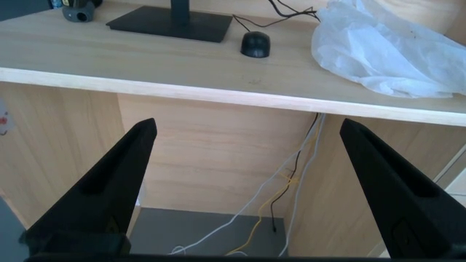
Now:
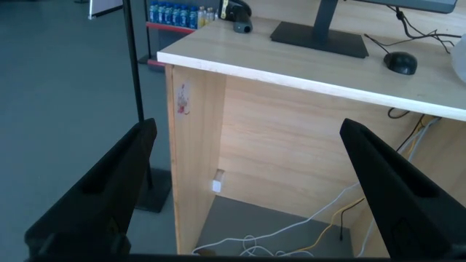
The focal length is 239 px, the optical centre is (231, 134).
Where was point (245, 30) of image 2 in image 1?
[80, 18]
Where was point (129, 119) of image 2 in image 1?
hidden
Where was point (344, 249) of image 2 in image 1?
[278, 241]
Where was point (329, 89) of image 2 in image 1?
[138, 84]
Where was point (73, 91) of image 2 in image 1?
out of view
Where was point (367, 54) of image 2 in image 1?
[223, 38]
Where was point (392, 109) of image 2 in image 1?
hidden
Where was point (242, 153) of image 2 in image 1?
[155, 158]
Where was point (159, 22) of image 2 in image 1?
hidden
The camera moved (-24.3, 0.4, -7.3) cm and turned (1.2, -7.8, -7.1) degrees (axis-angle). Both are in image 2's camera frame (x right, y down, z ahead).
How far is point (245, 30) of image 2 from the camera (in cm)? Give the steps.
In image 1: (80, 18)
Lens distortion: small
With the camera's turn undone = (80, 18) rotated by (-1.2, 7.8, 7.1) degrees = (137, 17)
Shift in x = 137 − 245 = -108 px
Pixels from centre = 137 − 231 = -94 px
Depth = (focal length × move right − pixels from centre × move ahead) / shift = (239 × (-24.3) − (-94) × (-7.3)) / (-108) = (-5807.7 − 686.2) / (-108) = -6493.9 / (-108) = 60.1 cm
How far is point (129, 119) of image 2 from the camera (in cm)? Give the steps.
In image 1: hidden, so can't triangulate
Depth by eye ≈ 182.5 cm
